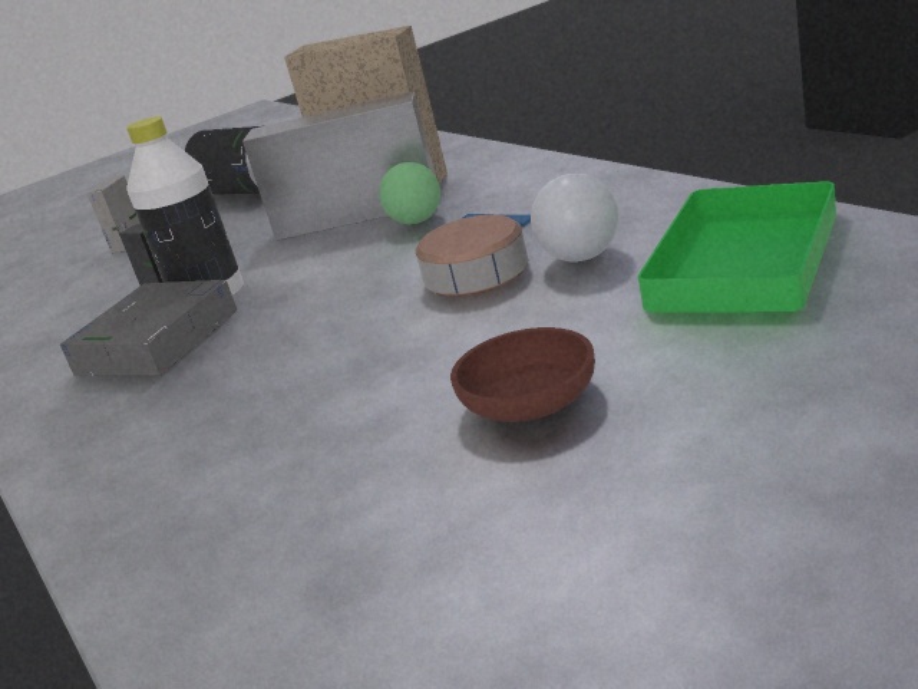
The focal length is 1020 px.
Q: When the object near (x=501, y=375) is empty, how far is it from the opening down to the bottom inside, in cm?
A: 1.9 centimeters
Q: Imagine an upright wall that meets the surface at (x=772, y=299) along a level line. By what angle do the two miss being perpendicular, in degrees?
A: 90 deg
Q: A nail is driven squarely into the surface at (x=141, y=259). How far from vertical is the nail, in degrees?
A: 89 deg
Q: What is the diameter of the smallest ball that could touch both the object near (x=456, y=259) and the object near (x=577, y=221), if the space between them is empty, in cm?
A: 0.9 centimeters
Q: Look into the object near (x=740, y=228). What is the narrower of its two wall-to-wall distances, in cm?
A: 10.2 centimeters
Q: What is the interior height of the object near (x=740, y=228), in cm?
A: 2.2 centimeters
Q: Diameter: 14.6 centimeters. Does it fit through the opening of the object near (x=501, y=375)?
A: no
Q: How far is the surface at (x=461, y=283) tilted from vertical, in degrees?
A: 0 deg
